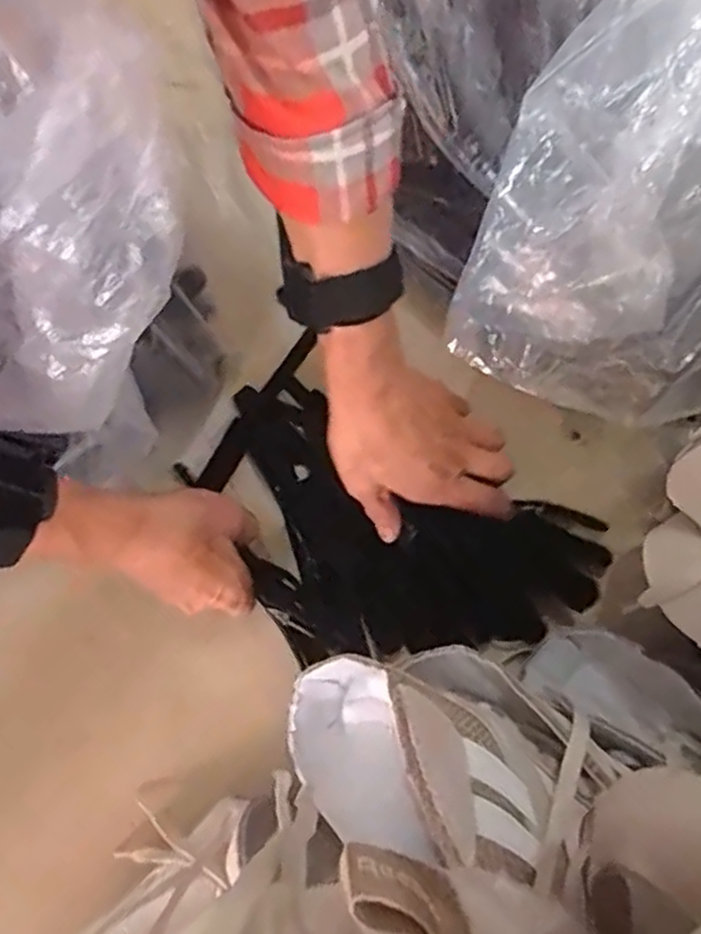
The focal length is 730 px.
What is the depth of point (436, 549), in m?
0.452
